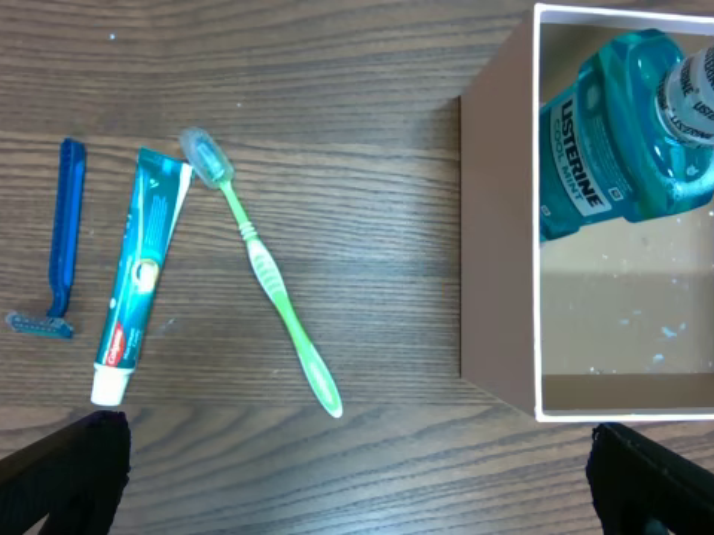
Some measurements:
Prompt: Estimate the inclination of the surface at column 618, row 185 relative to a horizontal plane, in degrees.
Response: 79

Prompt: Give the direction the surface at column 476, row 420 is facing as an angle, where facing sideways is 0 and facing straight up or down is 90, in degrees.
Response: 90

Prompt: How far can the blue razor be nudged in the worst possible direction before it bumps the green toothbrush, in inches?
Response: 2.3

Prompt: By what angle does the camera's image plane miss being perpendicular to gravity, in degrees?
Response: 8

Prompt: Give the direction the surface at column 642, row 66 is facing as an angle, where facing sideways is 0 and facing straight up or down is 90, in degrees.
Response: 65

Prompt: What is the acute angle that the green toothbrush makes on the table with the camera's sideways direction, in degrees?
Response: 62

